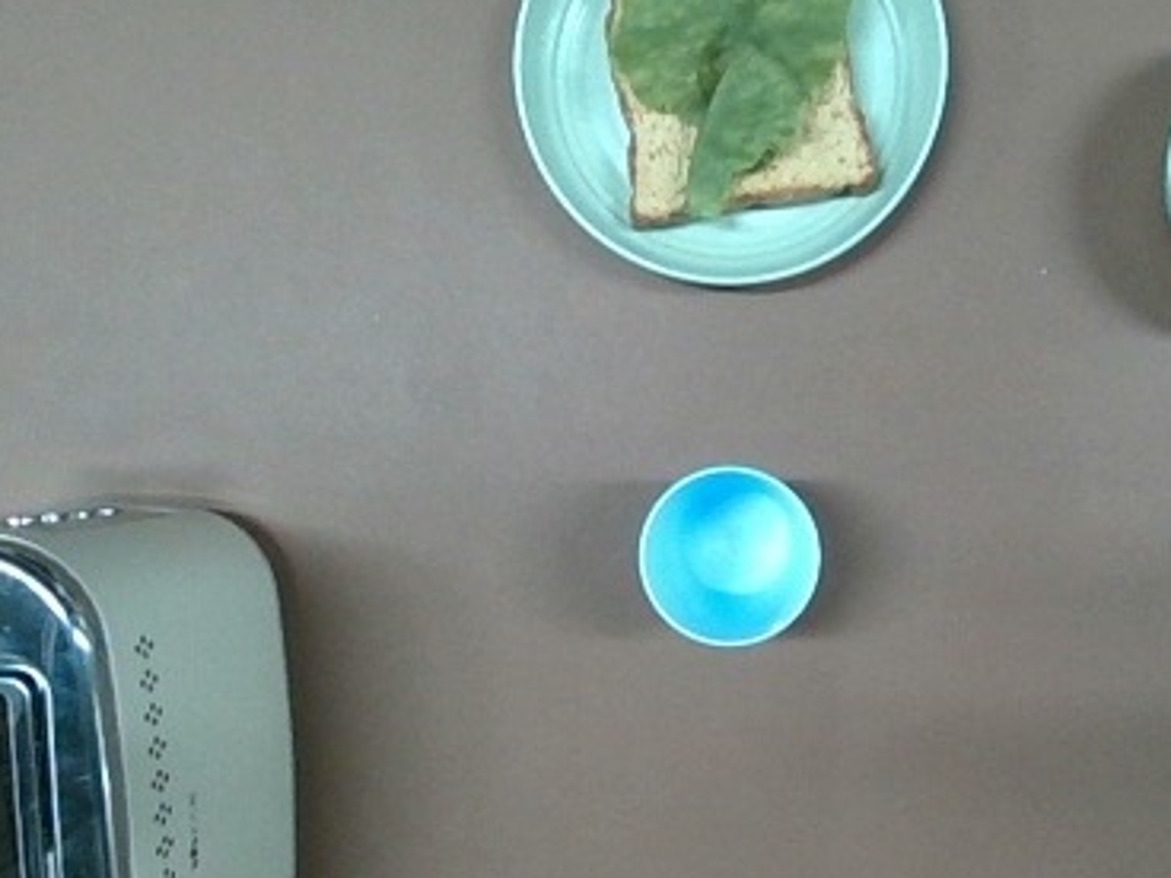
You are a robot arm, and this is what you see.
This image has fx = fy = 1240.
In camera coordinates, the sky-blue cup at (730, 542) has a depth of 24 inches.
